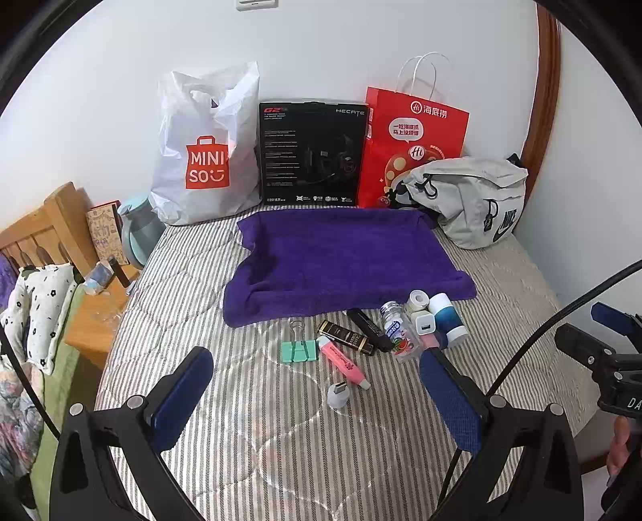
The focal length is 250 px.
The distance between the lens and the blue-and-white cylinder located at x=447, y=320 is 0.300 metres.
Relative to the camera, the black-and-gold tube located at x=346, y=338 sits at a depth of 0.304 metres.
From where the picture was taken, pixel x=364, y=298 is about 0.331 metres away.
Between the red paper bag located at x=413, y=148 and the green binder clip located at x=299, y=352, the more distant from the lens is the red paper bag.
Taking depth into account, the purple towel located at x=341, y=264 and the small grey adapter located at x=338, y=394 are 0.221 metres apart.
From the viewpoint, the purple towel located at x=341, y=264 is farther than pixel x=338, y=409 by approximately 0.156 metres.
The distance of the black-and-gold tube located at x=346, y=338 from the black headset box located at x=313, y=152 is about 0.361 metres.
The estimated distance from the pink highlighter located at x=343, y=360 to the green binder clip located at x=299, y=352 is 0.056 metres.
